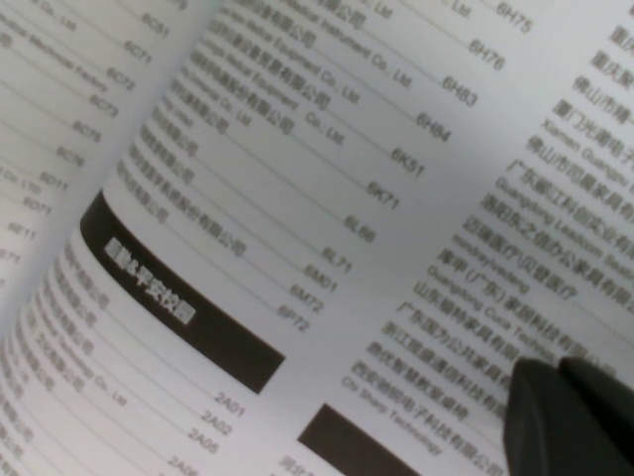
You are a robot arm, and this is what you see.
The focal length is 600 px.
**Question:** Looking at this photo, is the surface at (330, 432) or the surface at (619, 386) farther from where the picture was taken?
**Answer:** The surface at (330, 432), it's more distant.

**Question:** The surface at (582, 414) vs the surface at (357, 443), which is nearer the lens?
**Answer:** The surface at (582, 414) is nearer.

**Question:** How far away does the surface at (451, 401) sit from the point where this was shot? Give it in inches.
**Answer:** 5 in or so.

